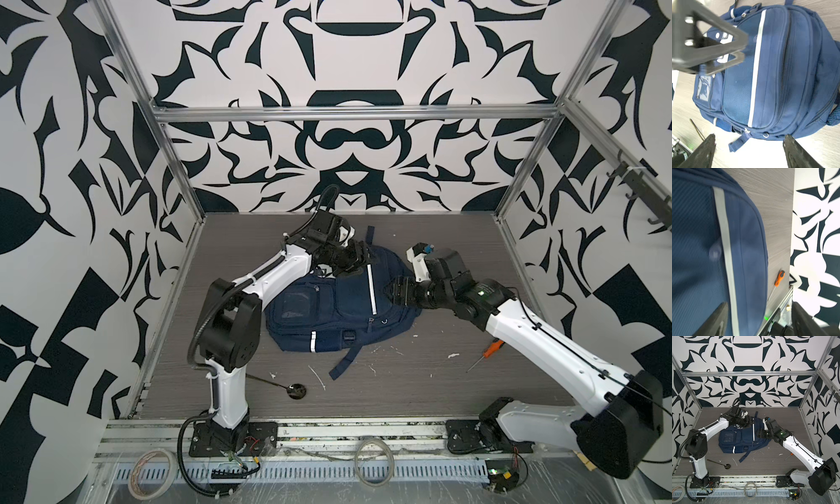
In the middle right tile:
In the gripper's forward direction, the gap from the tips to the orange screwdriver seen at (779,278) measures 12.8 inches.
Compared with the jaws, the orange screwdriver seen at (779,278) is off to the right.
